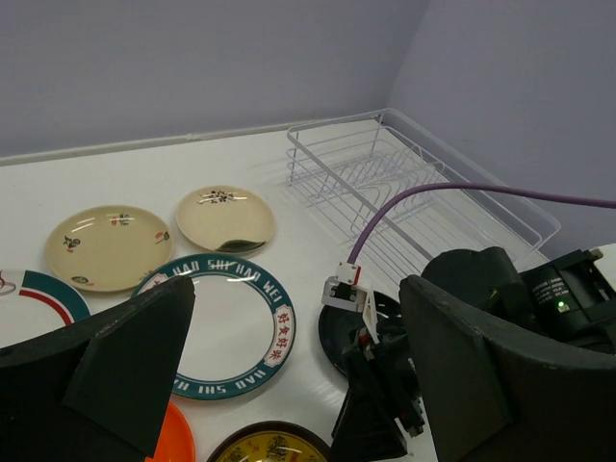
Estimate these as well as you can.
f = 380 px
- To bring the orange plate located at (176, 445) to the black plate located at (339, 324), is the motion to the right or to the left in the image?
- right
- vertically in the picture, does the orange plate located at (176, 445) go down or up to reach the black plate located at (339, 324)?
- up
